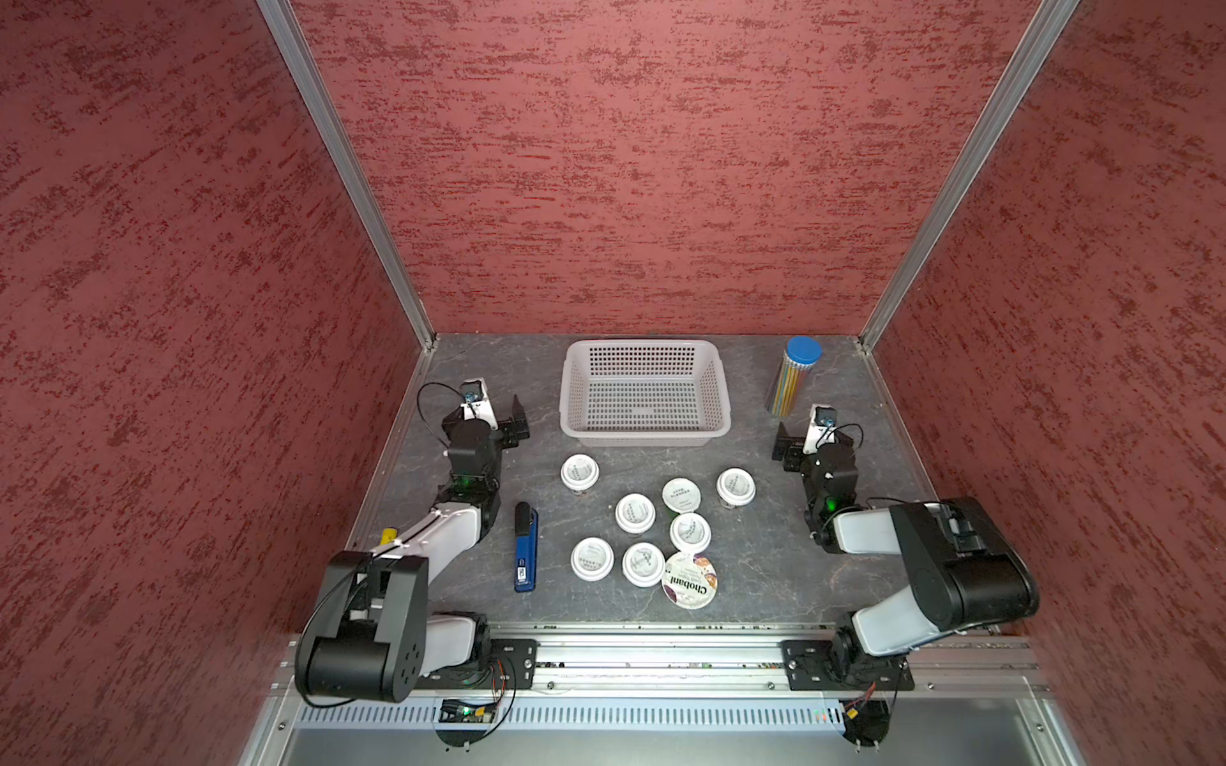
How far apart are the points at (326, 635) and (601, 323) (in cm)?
93.1
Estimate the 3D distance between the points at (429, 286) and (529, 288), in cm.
25.4
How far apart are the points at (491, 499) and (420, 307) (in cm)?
69.4
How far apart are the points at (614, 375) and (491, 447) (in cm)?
47.9
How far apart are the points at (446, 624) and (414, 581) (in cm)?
19.2
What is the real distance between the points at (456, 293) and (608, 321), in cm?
39.2
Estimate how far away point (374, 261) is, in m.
1.023
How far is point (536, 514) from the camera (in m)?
0.919
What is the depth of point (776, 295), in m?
1.175
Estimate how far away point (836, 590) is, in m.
0.837
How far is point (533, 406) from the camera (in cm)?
109.6
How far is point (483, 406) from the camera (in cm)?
76.2
